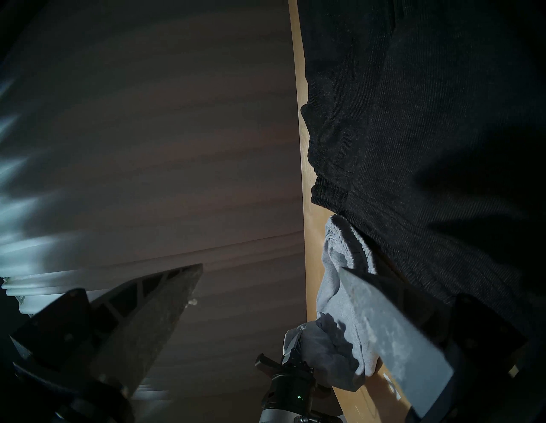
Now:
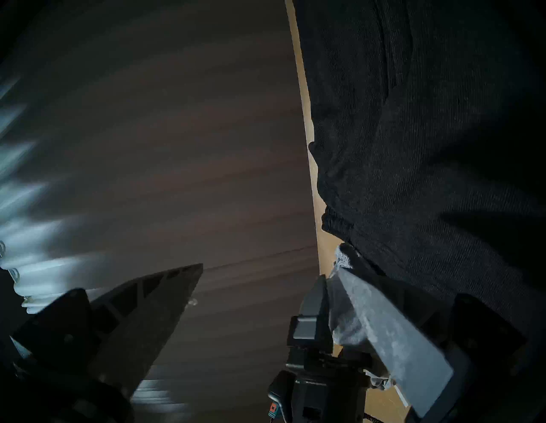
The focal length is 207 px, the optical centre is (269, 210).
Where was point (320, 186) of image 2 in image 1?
[311, 155]
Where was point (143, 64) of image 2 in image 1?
[131, 33]
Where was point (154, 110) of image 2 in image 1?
[137, 80]
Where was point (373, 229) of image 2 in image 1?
[374, 188]
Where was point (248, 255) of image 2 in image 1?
[231, 239]
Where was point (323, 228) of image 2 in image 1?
[313, 200]
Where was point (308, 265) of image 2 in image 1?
[292, 252]
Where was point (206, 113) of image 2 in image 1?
[192, 86]
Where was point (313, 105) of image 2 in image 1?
[308, 62]
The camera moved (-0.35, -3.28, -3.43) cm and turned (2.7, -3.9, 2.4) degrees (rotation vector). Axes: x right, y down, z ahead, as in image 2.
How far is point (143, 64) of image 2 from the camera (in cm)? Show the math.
Same point in image 1: (131, 33)
Lens distortion: too large to triangulate
Depth: about 71.5 cm
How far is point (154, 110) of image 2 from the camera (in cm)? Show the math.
Same point in image 1: (137, 80)
Lens distortion: too large to triangulate
Depth: about 79.1 cm
